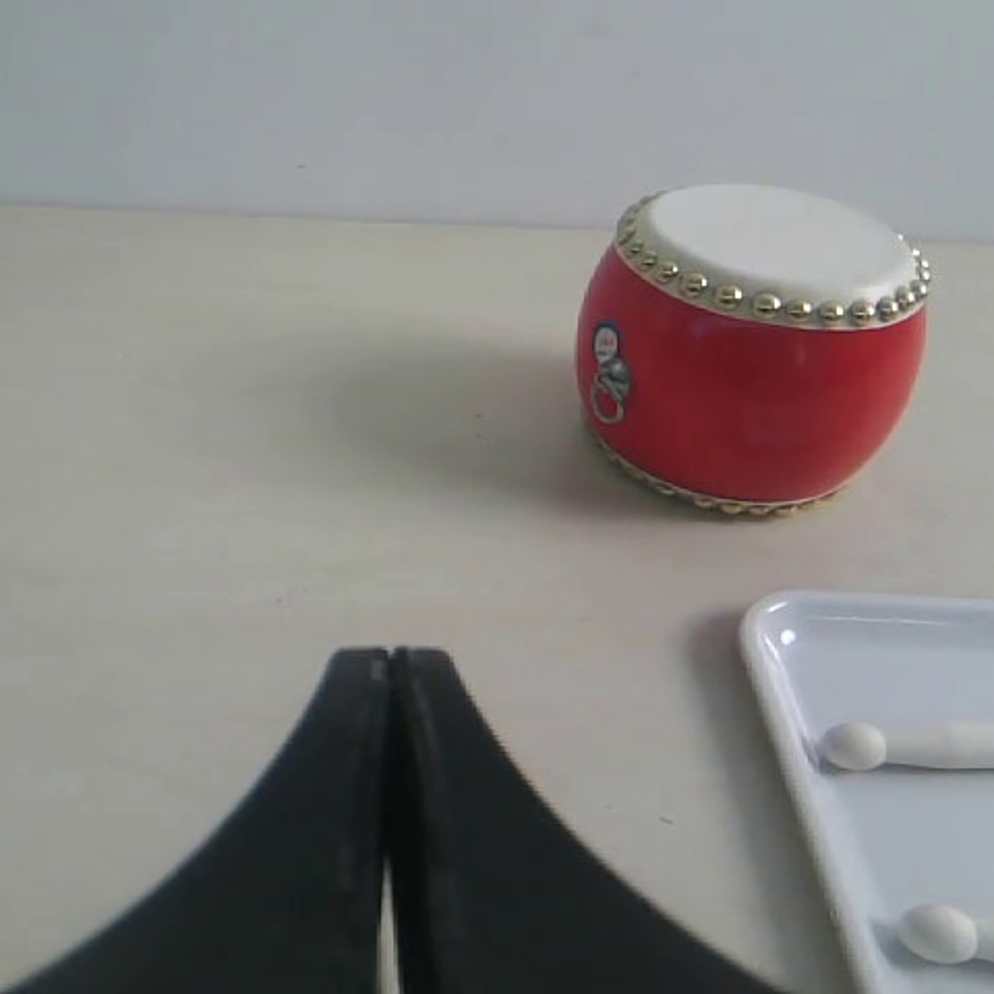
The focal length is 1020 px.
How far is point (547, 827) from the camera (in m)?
0.080
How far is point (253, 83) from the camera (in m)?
0.633
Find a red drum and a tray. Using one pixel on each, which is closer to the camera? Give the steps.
Red drum: pixel (754, 330), depth ≈ 38.2 cm
Tray: pixel (901, 839), depth ≈ 31.1 cm
Comparison: 31.1 < 38.2
Closer to the camera: tray
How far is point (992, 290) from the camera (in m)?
0.644
